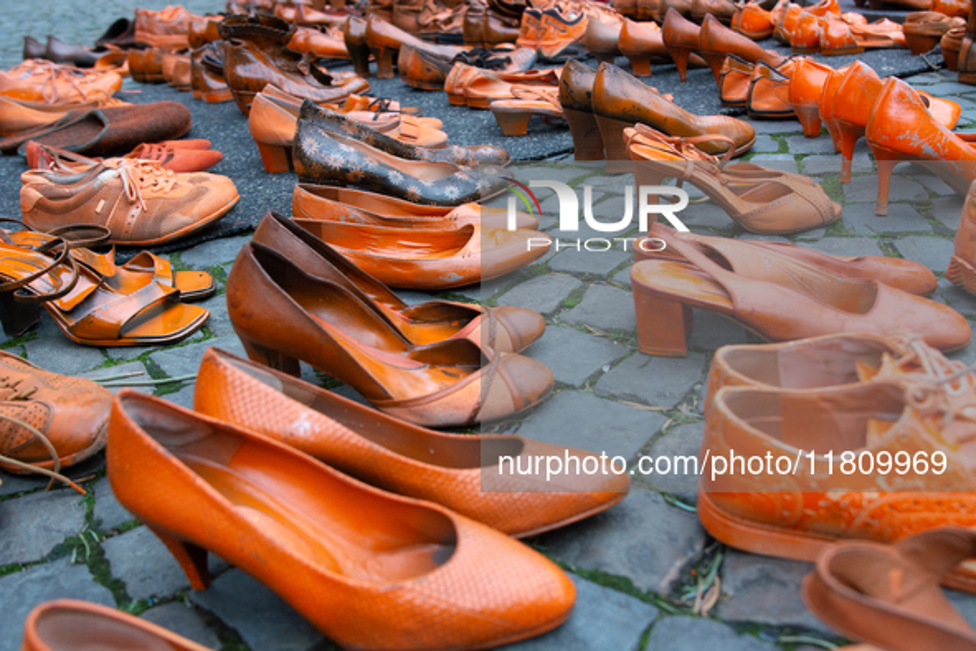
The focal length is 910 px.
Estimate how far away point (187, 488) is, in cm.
54.6
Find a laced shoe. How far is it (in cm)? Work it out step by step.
Location: (126, 200)
Edges: (20, 197), (236, 202)
Apparent size = √((236 - 20)² + (202 - 197)²) = 216 px
Real size ≈ 23.9 cm
Distance from the camera = focal length · real size / apparent size = 910 · 23.9 / 216 = 100.7 cm
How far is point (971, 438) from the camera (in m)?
0.55
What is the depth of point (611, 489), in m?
0.60
